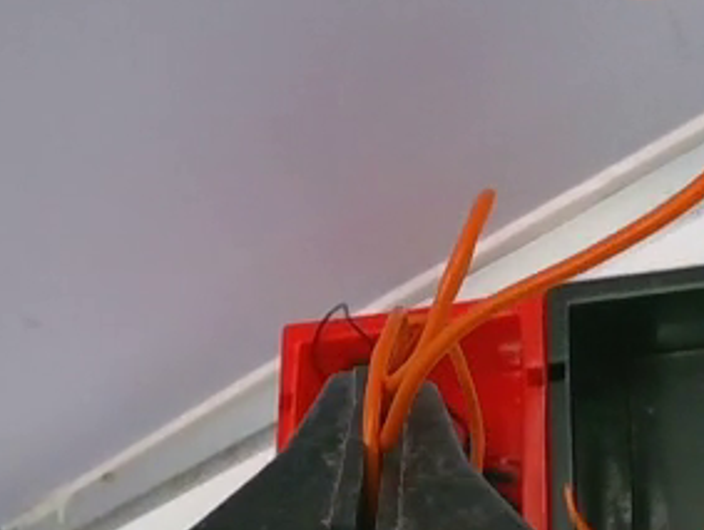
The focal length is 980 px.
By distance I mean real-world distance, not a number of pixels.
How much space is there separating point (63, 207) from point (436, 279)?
19.1 centimetres

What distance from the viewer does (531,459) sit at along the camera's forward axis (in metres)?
0.348

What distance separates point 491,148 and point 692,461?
15.6cm

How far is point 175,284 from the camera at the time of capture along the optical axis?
0.443m

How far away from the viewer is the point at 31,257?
39.6 centimetres

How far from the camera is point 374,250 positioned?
0.465 metres

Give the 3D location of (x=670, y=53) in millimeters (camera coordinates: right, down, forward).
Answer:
(133, -88, 398)

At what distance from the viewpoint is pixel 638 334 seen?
1.249 ft

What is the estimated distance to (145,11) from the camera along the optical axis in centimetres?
30.7

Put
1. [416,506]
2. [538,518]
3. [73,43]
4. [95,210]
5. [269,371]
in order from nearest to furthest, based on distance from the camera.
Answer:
[416,506]
[73,43]
[538,518]
[95,210]
[269,371]

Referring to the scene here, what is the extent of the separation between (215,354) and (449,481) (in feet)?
1.372

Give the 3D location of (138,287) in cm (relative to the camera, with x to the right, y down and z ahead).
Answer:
(-9.3, 1.0, 43.5)

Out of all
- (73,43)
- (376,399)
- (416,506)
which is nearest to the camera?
(416,506)

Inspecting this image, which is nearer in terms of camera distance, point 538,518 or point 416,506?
point 416,506

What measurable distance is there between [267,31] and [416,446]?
0.791 ft

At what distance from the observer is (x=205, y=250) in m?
0.427

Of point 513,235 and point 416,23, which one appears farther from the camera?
point 513,235

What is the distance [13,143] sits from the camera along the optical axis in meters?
0.339

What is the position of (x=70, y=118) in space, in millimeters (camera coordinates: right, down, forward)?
(-94, -49, 337)

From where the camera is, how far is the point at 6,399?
486mm

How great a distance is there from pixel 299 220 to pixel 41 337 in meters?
0.131

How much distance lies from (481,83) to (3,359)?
0.249m

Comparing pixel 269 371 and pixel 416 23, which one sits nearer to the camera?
pixel 416 23
